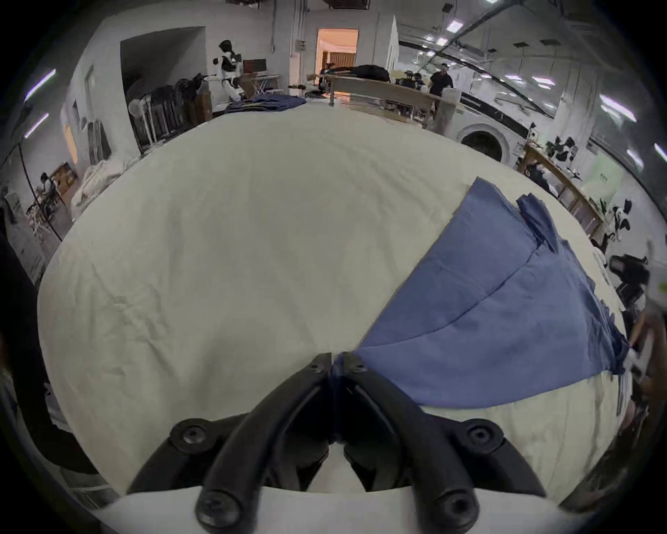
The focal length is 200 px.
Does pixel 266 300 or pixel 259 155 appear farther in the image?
pixel 259 155

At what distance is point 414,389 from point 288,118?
2.178ft

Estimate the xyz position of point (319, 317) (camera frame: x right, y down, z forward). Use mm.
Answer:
(-10, 35, 136)

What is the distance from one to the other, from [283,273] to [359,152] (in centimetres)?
29.0

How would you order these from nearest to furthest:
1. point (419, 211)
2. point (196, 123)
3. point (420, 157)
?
point (419, 211) < point (420, 157) < point (196, 123)

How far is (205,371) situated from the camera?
0.10 metres

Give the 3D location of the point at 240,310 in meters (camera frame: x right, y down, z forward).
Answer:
(-0.068, 0.031, 0.133)

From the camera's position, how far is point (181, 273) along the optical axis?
0.474ft

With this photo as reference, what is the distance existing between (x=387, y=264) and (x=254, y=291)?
4.47 inches

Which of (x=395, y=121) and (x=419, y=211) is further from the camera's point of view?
(x=395, y=121)

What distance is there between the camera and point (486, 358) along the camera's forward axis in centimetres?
9.5

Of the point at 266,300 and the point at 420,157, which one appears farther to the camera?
the point at 420,157

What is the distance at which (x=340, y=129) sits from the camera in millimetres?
417

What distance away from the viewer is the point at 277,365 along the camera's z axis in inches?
4.48

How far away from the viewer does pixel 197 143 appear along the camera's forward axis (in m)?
0.35

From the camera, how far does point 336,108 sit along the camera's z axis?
2.190 feet

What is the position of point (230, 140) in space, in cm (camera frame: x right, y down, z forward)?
(-22.9, -28.1, 34.1)

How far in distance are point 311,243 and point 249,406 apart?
0.14 metres

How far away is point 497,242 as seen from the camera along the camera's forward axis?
20.9 centimetres

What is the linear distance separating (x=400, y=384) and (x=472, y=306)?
11.3 cm

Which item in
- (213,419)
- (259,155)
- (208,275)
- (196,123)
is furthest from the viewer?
(196,123)

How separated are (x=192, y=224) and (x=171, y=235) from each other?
28 millimetres

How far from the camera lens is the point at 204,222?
18.3cm
